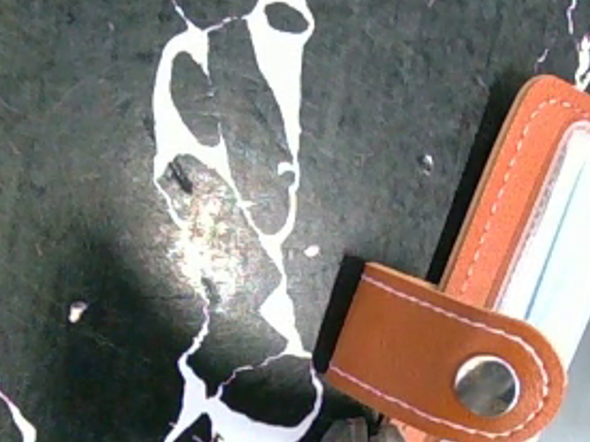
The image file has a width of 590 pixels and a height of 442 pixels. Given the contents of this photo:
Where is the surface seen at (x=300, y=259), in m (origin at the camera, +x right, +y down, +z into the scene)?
(0.001, 0.007, 0.143)

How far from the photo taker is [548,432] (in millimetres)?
149

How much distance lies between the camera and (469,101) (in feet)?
0.492

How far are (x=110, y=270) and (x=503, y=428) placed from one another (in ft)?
0.217

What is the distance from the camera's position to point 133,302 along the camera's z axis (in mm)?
135

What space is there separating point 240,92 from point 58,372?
5.3 cm

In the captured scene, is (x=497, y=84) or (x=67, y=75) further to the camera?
(x=497, y=84)

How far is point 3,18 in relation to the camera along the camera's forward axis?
0.417ft

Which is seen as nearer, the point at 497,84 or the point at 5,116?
the point at 5,116

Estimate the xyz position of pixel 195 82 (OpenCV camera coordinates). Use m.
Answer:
(-0.015, -0.021, 0.136)

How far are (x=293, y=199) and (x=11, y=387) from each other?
0.054 metres

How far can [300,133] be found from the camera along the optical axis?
0.141m

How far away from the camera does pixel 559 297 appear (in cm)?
14.6

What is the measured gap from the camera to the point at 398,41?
0.476 ft

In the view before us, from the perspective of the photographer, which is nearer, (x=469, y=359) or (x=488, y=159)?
(x=469, y=359)

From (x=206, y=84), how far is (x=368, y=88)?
0.090 ft

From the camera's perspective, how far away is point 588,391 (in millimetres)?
150

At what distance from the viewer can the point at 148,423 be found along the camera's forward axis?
0.450ft

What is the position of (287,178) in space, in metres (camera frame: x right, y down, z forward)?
(-0.001, -0.007, 0.141)

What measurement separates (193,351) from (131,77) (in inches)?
1.73

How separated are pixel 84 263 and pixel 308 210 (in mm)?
37
